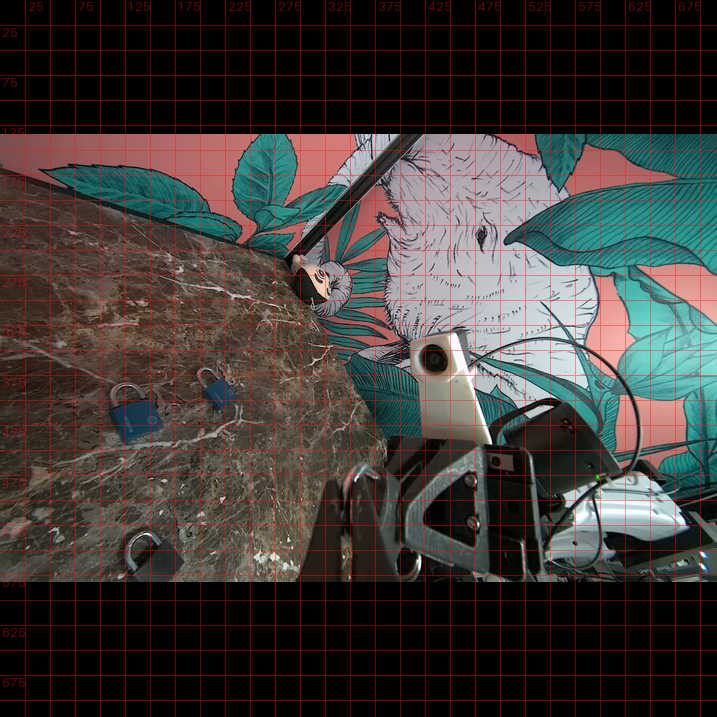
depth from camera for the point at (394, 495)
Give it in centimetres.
11.3 centimetres
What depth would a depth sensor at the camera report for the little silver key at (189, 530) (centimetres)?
27.1 centimetres
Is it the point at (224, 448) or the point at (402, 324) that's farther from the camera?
the point at (402, 324)
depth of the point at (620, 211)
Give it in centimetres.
52.4 centimetres
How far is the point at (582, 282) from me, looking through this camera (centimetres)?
56.3 centimetres
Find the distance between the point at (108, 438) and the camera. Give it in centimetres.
26.0 centimetres
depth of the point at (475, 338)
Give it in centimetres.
66.6 centimetres
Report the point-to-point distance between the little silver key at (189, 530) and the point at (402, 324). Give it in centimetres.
62.4 centimetres
